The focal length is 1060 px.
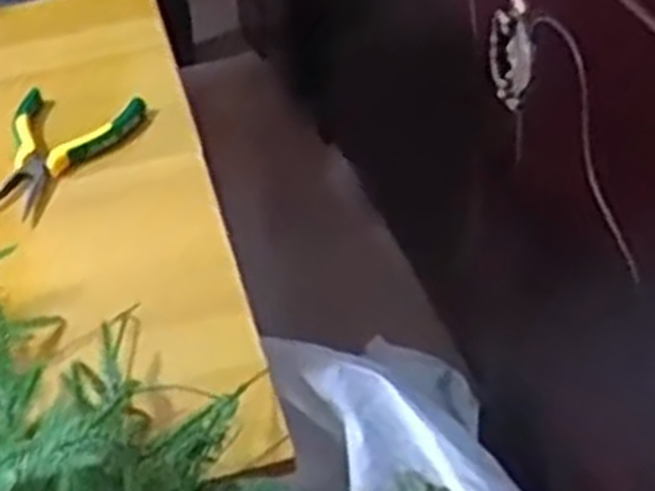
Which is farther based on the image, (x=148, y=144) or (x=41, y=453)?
(x=148, y=144)

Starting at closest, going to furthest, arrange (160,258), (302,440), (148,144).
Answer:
(160,258) → (148,144) → (302,440)

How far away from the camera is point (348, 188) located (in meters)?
1.638

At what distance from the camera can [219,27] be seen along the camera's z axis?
1947mm

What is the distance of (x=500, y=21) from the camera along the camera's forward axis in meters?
0.770

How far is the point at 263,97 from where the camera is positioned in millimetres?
1867

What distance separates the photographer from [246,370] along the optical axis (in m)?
0.634

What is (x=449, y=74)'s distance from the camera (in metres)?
1.042

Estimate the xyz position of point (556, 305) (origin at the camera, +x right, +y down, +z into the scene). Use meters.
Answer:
(0.175, 0.046, 0.821)

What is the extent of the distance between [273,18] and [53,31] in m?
0.956

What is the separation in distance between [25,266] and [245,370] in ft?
0.654

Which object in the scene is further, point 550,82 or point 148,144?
point 148,144

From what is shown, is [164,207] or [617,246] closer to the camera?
[617,246]

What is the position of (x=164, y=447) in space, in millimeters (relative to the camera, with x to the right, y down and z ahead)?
(-82, 102, 536)

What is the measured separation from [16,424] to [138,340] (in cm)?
19.2

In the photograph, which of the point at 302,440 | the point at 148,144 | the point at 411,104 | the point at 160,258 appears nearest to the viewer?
the point at 160,258

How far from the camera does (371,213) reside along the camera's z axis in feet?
5.006

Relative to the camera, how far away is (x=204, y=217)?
746 mm

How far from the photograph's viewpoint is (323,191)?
68.37 inches

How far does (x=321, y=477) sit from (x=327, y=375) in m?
0.186

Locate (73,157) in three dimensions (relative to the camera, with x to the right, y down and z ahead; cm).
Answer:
(-19.5, -6.8, 81.4)

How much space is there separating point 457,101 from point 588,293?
12.44 inches

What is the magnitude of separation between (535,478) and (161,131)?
46.4 cm
